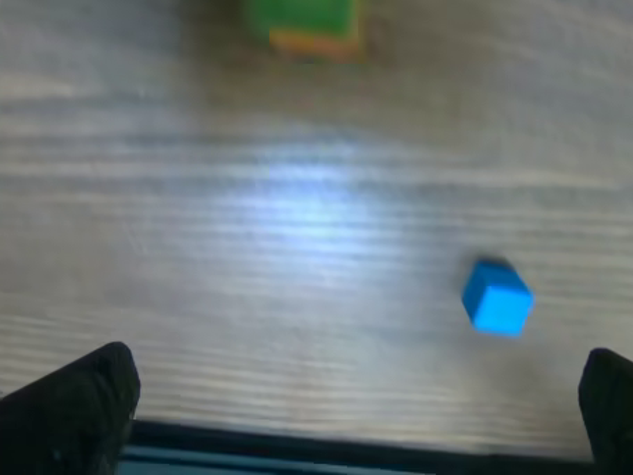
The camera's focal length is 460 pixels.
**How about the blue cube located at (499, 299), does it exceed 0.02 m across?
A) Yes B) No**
A

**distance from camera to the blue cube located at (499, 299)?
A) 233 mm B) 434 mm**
A

